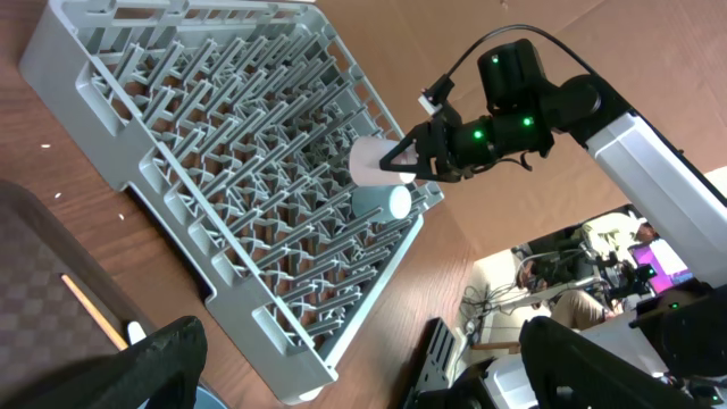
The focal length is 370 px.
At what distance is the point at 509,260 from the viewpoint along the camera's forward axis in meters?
2.79

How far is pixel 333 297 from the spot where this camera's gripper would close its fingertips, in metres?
0.47

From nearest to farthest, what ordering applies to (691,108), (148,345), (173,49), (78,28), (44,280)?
(148,345) < (44,280) < (78,28) < (173,49) < (691,108)

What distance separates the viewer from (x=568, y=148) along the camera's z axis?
83.1 cm

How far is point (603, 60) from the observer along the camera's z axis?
0.73 m

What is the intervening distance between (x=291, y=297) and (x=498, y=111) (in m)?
0.35

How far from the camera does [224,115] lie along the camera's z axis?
1.751ft

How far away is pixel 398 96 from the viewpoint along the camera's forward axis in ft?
3.04

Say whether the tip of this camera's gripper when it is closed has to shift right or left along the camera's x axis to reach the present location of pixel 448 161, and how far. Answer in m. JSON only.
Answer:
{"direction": "right", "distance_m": 0.101}

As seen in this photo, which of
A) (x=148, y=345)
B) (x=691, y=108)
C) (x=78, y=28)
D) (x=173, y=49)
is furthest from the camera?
(x=691, y=108)

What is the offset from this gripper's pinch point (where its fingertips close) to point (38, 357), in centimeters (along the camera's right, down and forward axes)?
(-26.5, 9.0, 20.1)

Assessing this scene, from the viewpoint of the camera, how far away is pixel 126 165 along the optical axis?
0.37 metres

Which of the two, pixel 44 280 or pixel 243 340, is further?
pixel 243 340

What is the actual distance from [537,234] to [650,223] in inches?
23.00

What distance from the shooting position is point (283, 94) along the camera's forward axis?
647mm

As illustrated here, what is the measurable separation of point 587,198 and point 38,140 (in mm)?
977

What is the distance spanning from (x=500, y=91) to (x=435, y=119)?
0.267ft

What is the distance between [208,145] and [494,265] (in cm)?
269.8

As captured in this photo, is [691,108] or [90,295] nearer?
[90,295]

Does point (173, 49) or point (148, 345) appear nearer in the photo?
point (148, 345)

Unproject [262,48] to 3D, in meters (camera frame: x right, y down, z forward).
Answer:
(-0.177, -0.268, 0.628)

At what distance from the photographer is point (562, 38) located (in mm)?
742

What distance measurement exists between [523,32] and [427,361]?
26.68 inches

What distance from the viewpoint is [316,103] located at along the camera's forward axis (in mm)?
701

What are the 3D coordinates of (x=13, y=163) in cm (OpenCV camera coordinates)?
(-32.9, -3.9, 34.0)

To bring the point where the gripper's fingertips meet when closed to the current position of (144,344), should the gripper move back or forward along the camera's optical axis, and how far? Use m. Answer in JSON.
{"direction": "back", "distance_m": 0.021}

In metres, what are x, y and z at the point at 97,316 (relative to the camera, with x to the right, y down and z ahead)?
(-0.246, 0.102, 0.334)
